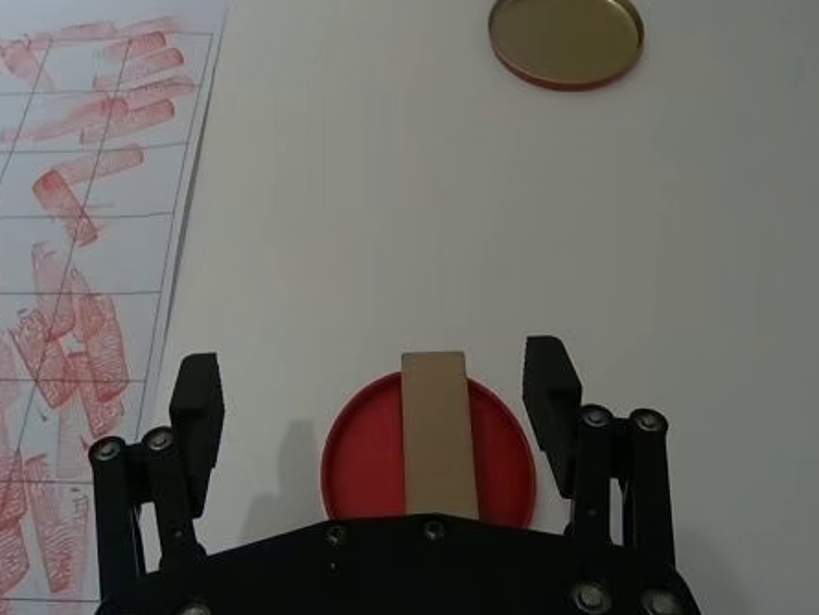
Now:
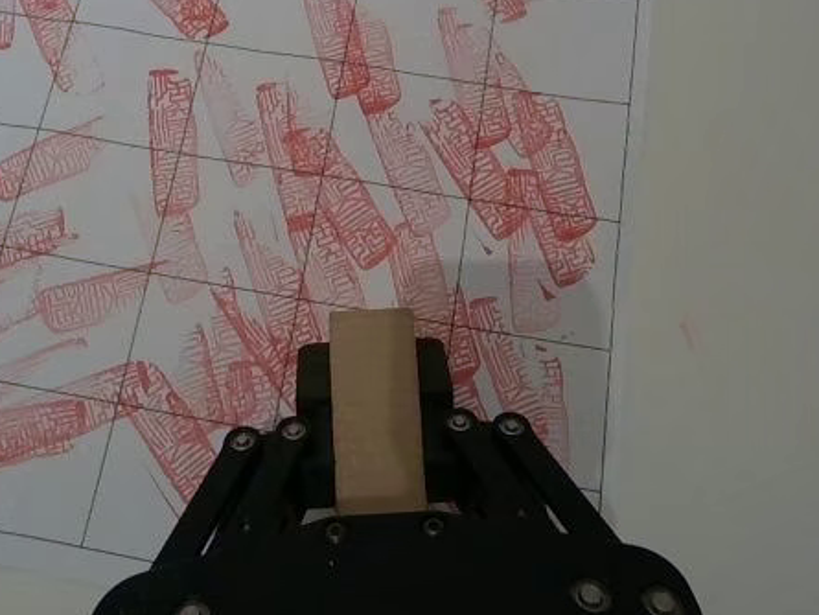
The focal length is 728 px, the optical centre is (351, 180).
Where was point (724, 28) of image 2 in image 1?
[240, 226]
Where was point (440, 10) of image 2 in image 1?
[35, 244]
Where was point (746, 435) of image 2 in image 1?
[231, 540]
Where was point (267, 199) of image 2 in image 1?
out of view
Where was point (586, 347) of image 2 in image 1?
hidden
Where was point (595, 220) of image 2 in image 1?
[128, 382]
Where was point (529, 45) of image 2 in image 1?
[96, 259]
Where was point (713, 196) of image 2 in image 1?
[222, 351]
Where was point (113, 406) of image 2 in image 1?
out of view
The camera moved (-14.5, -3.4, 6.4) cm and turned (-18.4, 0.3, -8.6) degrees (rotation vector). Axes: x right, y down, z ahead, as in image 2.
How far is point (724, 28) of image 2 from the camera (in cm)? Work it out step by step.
Same point in image 1: (240, 226)
Lens distortion: small
Corrected for the turn = (240, 226) rotated by (18.4, -0.3, 8.6) degrees = (244, -30)
Disparity in x = 244 - 724 = -480 px
Pixels from centre = 244 - 351 = -107 px
Depth = (focal length * move right - pixels from centre * move ahead) / disparity = (728 * (-14.5) - (-107) * 6.4) / (-480) = (-10556 - (-684.8)) / (-480) = -9871.2 / (-480) = 20.6 cm
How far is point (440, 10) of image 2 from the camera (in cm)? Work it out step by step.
Same point in image 1: (35, 244)
Lens distortion: small
Corrected for the turn = (35, 244) rotated by (18.4, -0.3, 8.6) degrees = (31, -43)
Disparity in x = 31 - 440 = -409 px
Pixels from centre = 31 - 351 = -320 px
Depth = (focal length * move right - pixels from centre * move ahead) / disparity = (728 * (-14.5) - (-320) * 6.4) / (-409) = (-10556 - (-2048)) / (-409) = -8508 / (-409) = 20.8 cm
